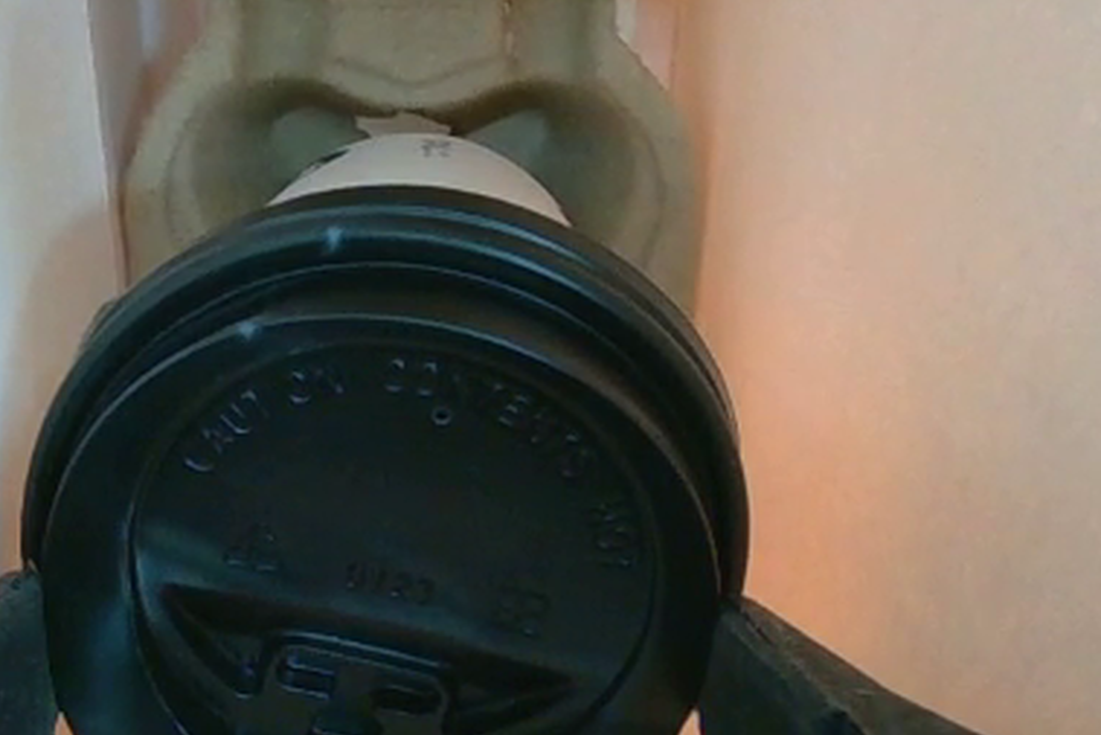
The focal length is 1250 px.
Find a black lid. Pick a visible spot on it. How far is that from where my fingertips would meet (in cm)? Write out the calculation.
Where the fingertips would meet: pixel (376, 606), depth ≈ 14.9 cm
Black lid: pixel (382, 527), depth ≈ 12.9 cm
Forward = object depth - fingertip depth = 12.9 - 14.9 = -2.0 cm
Right of the fingertips ≈ 0.1 cm
Down from the fingertips ≈ -1.1 cm
Straight-line distance = √(forward² + right² + down²) = √((-2.0)² + 0.1² + (-1.1)²) = 2.3 cm
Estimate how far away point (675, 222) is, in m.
0.238
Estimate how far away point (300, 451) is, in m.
0.126
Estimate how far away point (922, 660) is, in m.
0.171
